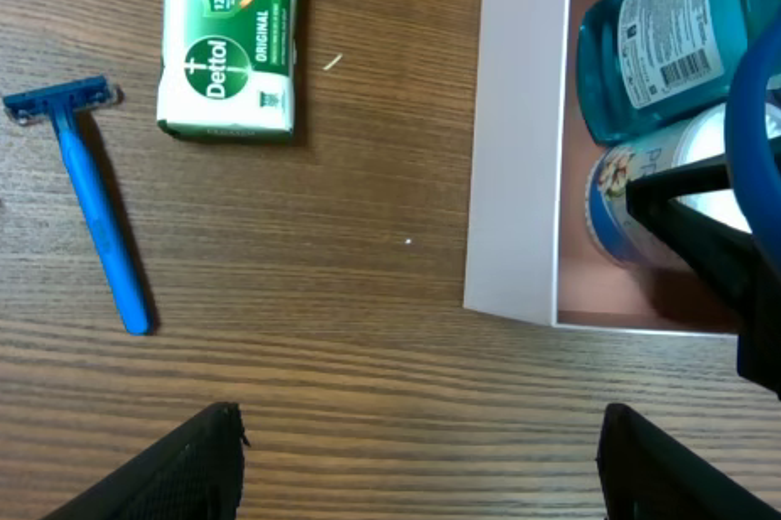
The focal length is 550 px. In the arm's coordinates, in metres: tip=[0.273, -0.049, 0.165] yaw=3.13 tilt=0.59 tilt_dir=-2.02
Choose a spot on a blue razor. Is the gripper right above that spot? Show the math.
Blue razor: at (54, 102)
Going straight down, the gripper lands at: (321, 330)
Offset right in the image ~ -0.116 m
Offset up in the image ~ 0.099 m
Image right, in the arm's axes = (cos(yaw), sin(yaw)) = (cos(3.13), sin(3.13)) = (-1.000, 0.012)
Image up, in the arm's axes = (-sin(yaw), cos(yaw)) = (-0.012, -1.000)
Move = offset right * image right + offset up * image up = -0.116 * (-1.000, 0.012) + 0.099 * (-0.012, -1.000) = (0.115, -0.100) m
Goal = tip + move = (0.273, -0.049) + (0.115, -0.100) = (0.388, -0.149) m
Distance to move = sqrt(0.115**2 + (-0.100)**2) = 0.152 m
Lined up (within 0.02 m)? 0.152 >= 0.02, so no
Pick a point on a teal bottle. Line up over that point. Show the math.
Teal bottle: at (668, 31)
Going straight down, the gripper lands at: (321, 330)
Offset right in the image ~ 0.140 m
Offset up in the image ~ 0.136 m
Image right, in the arm's axes = (cos(yaw), sin(yaw)) = (cos(3.13), sin(3.13)) = (-1.000, 0.012)
Image up, in the arm's axes = (-sin(yaw), cos(yaw)) = (-0.012, -1.000)
Move = offset right * image right + offset up * image up = 0.140 * (-1.000, 0.012) + 0.136 * (-0.012, -1.000) = (-0.142, -0.134) m
Goal = tip + move = (0.273, -0.049) + (-0.142, -0.134) = (0.131, -0.183) m
Distance to move = sqrt((-0.142)**2 + (-0.134)**2) = 0.195 m
Lined up before the move (within 0.02 m)? 0.195 >= 0.02, so no
